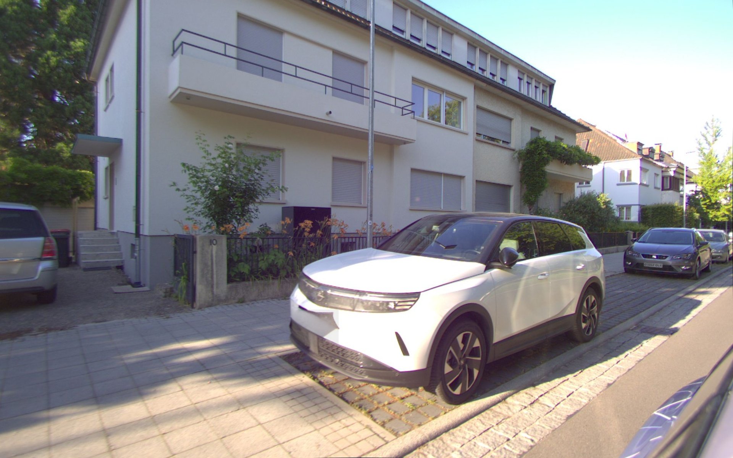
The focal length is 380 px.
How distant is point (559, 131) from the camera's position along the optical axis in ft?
70.6

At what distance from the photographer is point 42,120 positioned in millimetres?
19753

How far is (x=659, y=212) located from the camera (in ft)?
93.7

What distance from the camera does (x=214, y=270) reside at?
6211mm

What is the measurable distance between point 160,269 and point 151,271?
18 centimetres

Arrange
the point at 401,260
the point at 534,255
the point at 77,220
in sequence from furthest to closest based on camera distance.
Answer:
the point at 77,220, the point at 534,255, the point at 401,260

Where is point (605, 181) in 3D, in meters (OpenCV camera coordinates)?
(21.71, -3.71, 33.72)

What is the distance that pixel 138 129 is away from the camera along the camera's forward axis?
8339 mm

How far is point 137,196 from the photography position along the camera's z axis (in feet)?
27.4

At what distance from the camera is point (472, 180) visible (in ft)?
50.9

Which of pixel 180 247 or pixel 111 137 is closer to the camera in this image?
pixel 180 247

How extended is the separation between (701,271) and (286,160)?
13076mm

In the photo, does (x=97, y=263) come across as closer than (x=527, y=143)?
Yes

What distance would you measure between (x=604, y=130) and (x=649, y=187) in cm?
632

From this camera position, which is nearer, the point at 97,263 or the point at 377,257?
the point at 377,257

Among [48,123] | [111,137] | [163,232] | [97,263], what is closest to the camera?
[163,232]

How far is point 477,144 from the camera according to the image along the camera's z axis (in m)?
16.0

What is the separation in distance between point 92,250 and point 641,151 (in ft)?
136

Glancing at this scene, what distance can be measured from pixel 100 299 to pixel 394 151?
9.03 metres

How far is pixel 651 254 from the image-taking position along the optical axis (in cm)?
1113

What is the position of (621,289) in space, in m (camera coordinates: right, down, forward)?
(5.97, 1.43, 8.71)

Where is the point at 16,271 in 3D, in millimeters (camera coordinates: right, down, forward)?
(-5039, 662, 5526)

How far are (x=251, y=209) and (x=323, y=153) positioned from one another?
379 cm
